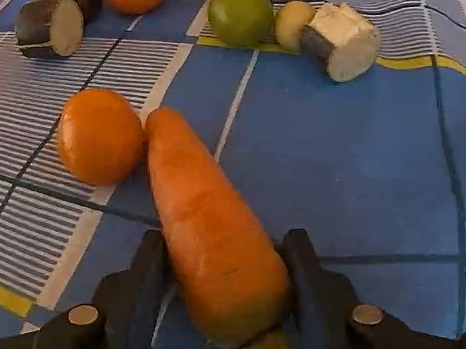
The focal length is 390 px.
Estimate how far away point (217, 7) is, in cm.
18.8
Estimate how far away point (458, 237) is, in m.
0.11
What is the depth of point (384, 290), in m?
0.11
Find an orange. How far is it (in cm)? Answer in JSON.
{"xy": [100, 135], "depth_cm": 13.4}
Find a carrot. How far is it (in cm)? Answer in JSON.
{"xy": [228, 267], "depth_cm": 9.5}
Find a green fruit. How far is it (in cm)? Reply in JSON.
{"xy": [239, 9], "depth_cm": 18.3}
